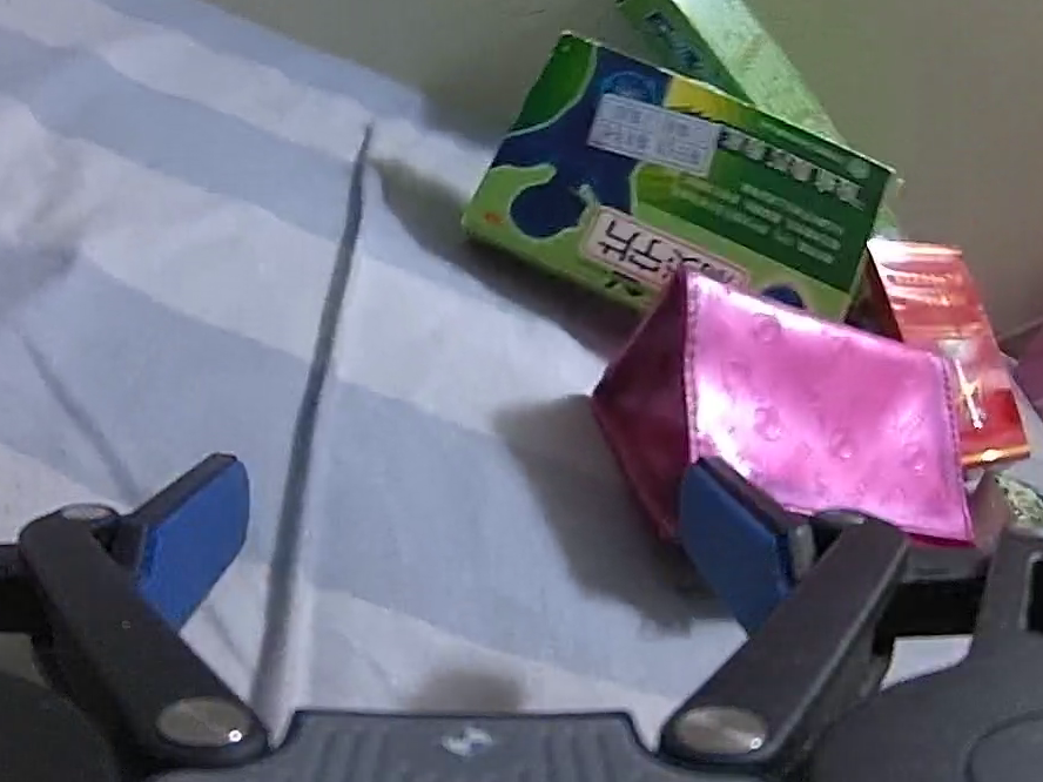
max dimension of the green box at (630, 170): 4.3 inches
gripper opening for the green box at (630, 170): 2.5 inches
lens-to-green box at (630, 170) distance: 9.3 inches
